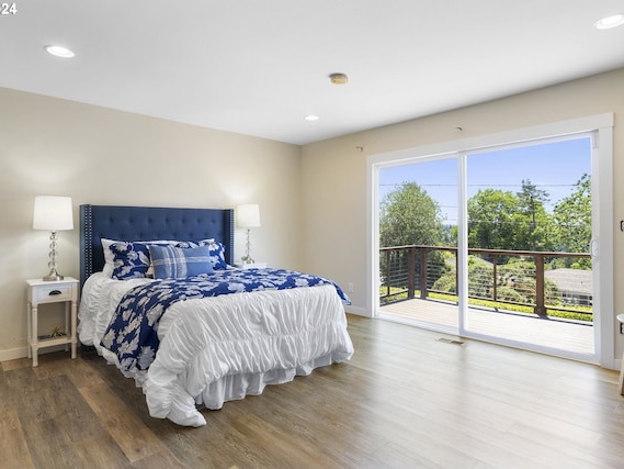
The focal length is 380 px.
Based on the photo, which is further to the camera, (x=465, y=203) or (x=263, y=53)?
(x=465, y=203)

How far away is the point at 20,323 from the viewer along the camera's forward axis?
358 cm

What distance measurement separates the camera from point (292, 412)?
2455 millimetres

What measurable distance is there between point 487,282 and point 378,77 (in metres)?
2.46

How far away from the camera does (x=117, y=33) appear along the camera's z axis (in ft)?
8.25

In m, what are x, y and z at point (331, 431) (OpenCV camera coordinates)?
(0.12, 1.15, 2.22)

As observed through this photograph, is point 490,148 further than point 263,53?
Yes

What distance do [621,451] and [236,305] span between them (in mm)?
2367

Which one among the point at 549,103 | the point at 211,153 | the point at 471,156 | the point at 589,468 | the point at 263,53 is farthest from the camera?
the point at 211,153

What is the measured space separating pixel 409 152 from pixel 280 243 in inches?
90.4

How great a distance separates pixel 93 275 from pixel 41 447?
1.98 meters

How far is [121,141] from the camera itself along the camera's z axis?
4155 mm

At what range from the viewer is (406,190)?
482cm

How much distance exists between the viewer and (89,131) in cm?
394

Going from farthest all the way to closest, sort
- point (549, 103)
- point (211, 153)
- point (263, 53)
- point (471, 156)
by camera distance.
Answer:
point (211, 153) > point (471, 156) > point (549, 103) > point (263, 53)

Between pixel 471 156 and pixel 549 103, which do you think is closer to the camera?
pixel 549 103

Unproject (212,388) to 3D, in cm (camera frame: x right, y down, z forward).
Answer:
(-66, 102, 251)

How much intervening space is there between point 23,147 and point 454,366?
4.39m

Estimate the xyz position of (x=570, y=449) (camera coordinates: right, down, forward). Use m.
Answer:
(1.38, 1.15, 2.00)

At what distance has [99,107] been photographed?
4004mm

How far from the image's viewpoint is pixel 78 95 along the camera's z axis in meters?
3.68

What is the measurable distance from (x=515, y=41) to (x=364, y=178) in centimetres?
262

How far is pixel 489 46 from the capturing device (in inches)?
106
